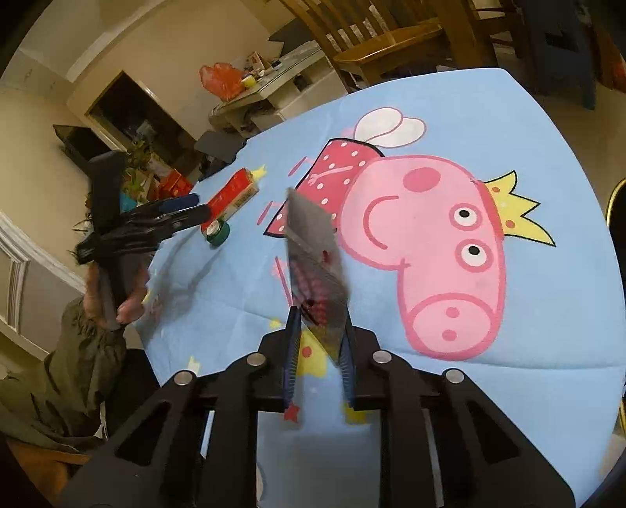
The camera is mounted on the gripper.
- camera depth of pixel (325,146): 0.248 metres
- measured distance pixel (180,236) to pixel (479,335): 0.441 metres
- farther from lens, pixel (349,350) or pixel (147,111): pixel (147,111)
